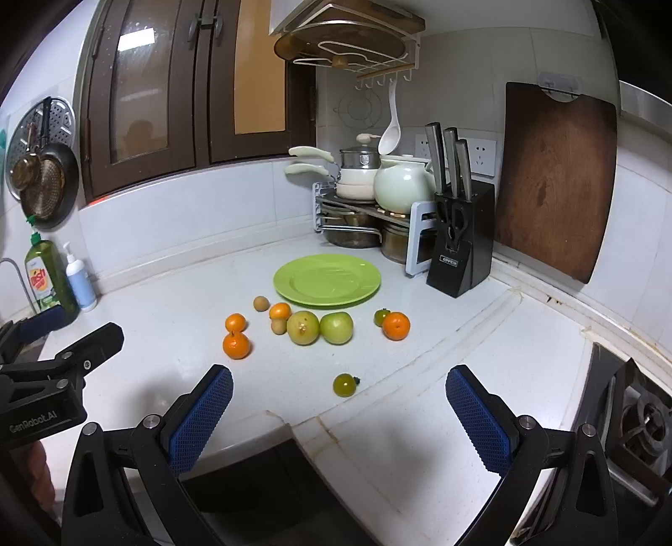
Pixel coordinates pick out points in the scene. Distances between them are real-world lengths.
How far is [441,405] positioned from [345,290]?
11.57 inches

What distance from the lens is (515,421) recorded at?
0.064 m

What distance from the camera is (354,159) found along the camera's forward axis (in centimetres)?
63.9

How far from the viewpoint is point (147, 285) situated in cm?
54.6

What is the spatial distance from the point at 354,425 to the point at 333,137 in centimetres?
79.5

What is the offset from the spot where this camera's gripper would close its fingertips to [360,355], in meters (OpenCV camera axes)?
(0.028, 0.060, 0.234)

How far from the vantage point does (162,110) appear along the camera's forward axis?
472 mm

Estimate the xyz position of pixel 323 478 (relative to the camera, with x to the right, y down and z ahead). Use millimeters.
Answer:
(-17, 192, 210)

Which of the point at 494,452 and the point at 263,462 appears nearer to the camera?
the point at 494,452

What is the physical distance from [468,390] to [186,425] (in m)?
0.101

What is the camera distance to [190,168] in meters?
0.600

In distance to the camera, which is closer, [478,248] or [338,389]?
[338,389]

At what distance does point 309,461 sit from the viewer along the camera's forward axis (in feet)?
0.777

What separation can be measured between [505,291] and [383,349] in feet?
1.184

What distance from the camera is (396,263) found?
0.638 m

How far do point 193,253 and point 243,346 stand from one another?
442 millimetres

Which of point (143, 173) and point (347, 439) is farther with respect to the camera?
point (143, 173)

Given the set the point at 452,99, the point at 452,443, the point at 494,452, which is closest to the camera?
the point at 494,452

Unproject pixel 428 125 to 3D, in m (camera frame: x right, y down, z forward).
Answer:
(0.149, -0.274, 0.356)

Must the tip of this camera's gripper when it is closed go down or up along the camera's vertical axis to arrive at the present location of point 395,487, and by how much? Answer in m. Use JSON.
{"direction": "down", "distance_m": 0.158}

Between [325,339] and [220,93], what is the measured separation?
740mm

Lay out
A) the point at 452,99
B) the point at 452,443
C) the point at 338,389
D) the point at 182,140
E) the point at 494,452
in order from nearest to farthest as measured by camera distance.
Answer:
the point at 494,452, the point at 452,443, the point at 338,389, the point at 452,99, the point at 182,140

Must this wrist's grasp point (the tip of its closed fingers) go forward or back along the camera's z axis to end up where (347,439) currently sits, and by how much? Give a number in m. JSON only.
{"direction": "forward", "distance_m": 0.118}

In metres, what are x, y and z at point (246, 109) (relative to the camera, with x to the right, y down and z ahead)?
(-0.286, -0.546, 0.618)

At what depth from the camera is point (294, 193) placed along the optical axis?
0.763m

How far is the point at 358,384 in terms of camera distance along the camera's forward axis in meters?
0.306

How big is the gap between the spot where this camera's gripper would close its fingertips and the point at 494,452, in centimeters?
8.6
